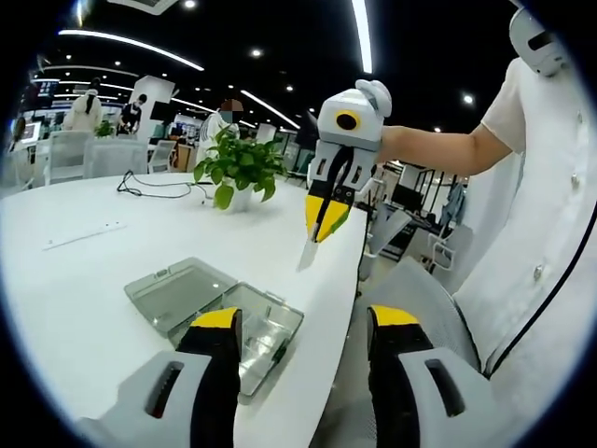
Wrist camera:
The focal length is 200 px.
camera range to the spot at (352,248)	29 inches
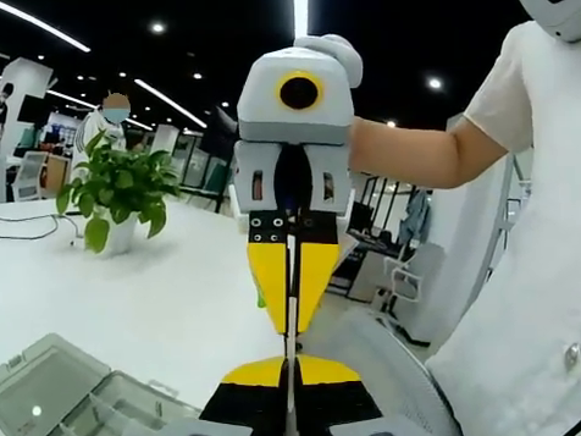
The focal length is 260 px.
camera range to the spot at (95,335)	11 inches
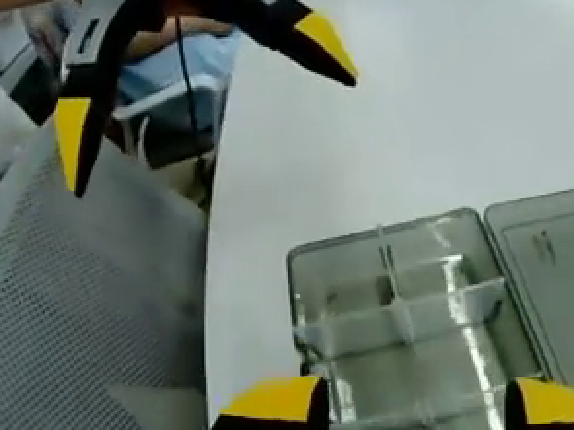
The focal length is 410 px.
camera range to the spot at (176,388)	11 inches
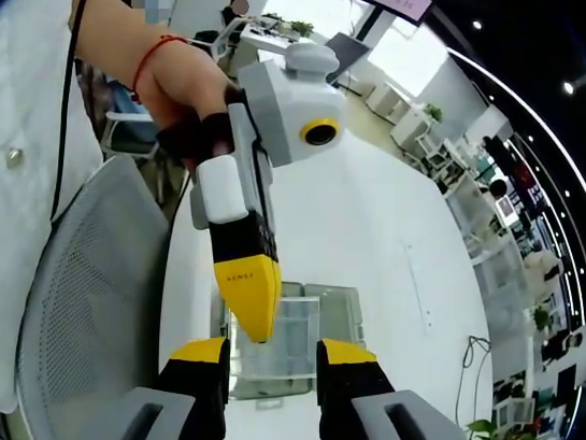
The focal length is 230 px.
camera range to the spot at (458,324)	21 inches
